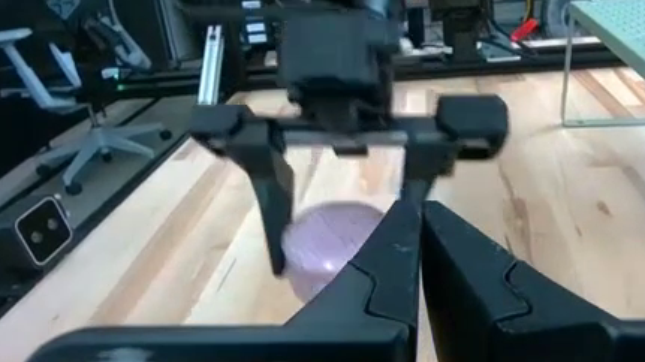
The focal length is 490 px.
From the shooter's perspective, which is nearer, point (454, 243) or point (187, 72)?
point (454, 243)

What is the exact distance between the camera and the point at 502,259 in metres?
0.074

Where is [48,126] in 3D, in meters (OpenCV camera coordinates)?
(-1.440, -0.297, 2.746)

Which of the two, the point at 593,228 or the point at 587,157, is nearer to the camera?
the point at 593,228

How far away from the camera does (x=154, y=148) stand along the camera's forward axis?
264.7 centimetres

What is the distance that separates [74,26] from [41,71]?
1.767 meters

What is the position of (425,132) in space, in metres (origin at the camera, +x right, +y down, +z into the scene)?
(0.057, -0.027, 0.261)

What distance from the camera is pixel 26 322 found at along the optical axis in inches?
14.55

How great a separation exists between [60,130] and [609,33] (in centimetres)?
299.9

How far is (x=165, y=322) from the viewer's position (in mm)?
345

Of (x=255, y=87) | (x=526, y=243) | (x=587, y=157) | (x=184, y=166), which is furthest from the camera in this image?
(x=255, y=87)

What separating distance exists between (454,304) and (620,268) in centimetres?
30.0

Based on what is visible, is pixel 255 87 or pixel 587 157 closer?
pixel 587 157

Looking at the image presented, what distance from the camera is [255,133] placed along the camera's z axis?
26.3 centimetres

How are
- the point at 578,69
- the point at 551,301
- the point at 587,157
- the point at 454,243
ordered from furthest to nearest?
the point at 578,69 → the point at 587,157 → the point at 454,243 → the point at 551,301

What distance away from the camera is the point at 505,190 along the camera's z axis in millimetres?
418

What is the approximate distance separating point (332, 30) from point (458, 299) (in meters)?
0.176

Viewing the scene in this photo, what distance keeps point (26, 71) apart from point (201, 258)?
2.212 metres

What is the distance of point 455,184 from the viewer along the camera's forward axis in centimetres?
43.8

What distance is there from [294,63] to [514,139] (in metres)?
0.347

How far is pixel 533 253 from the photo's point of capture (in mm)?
342

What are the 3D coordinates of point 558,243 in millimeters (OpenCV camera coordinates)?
(175, 47, 347)

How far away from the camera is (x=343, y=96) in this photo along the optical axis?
241 millimetres
